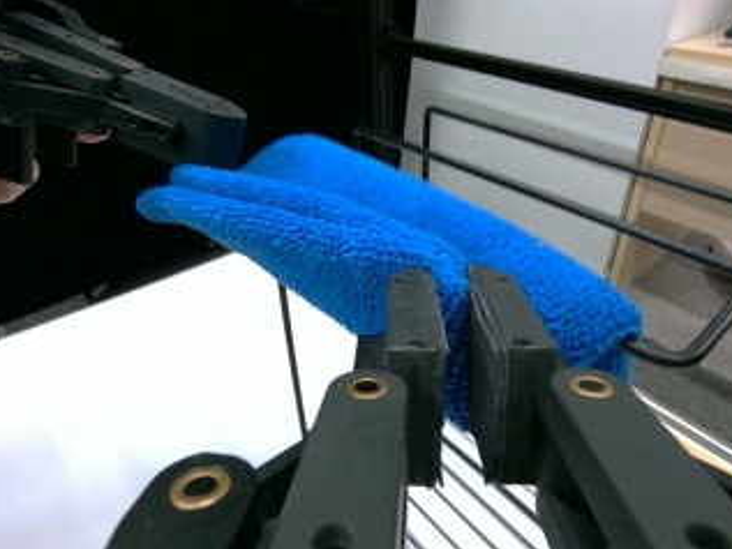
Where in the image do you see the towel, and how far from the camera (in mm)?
(319, 215), 132 mm

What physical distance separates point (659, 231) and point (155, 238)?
1587 millimetres

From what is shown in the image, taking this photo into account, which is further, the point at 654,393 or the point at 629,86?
the point at 654,393

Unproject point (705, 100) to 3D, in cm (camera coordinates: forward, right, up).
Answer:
(83.5, 59.8, 30.8)

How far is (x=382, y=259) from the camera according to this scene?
112mm

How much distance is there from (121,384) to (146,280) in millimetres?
1265

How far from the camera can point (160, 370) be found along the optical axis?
0.492 metres

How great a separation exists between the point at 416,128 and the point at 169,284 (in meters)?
1.424

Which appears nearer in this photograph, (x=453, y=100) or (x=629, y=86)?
(x=629, y=86)

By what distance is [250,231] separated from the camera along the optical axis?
0.419ft

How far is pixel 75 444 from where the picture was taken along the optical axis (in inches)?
16.82

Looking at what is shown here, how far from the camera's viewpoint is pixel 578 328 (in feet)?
0.315

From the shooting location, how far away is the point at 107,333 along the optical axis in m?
0.540

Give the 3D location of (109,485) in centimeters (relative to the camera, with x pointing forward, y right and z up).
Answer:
(39.3, -19.3, -16.0)

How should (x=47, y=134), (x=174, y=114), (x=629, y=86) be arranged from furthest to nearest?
1. (x=629, y=86)
2. (x=47, y=134)
3. (x=174, y=114)

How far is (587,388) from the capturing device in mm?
67

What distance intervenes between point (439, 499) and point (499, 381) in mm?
329

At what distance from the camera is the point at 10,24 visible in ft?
0.602
